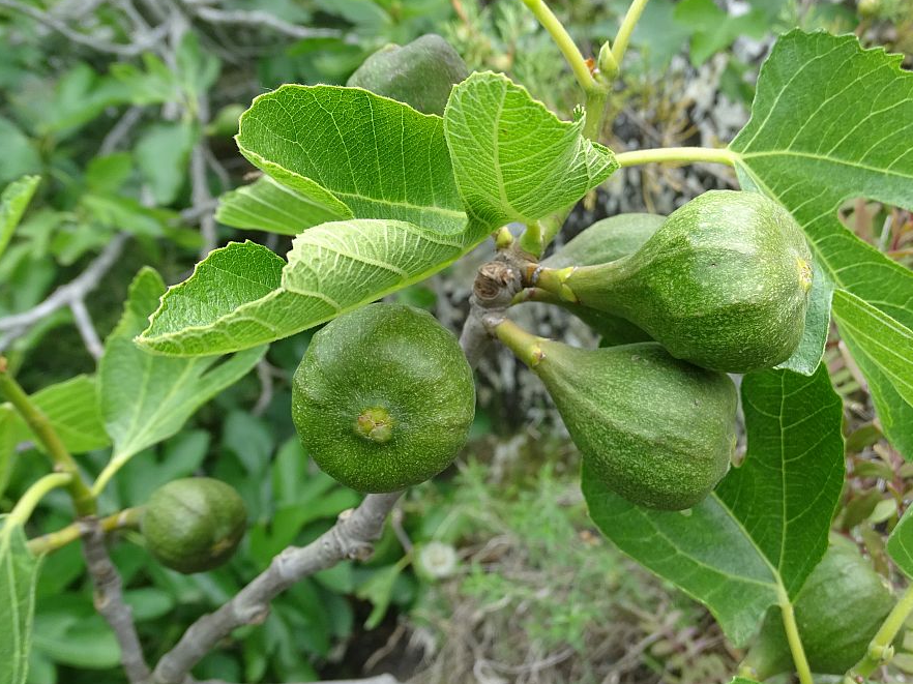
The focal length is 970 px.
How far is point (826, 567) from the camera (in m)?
0.24
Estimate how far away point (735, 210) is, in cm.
17.6
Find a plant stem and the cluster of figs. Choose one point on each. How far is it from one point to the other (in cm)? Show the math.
Plant stem: at (47, 440), depth ≈ 28.5 cm
Cluster of figs: at (601, 392), depth ≈ 19.4 cm
Offset in the image plane ≈ 15.4 cm
Depth offset = 28.5 − 19.4 = 9.1 cm
Distance = √(offset in the image plane² + depth offset²) = √(15.4² + 9.1²) = 17.9 cm
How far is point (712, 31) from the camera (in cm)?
42.0
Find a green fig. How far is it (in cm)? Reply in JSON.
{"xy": [708, 283], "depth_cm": 17.2}
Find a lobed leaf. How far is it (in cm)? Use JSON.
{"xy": [893, 161], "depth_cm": 22.0}
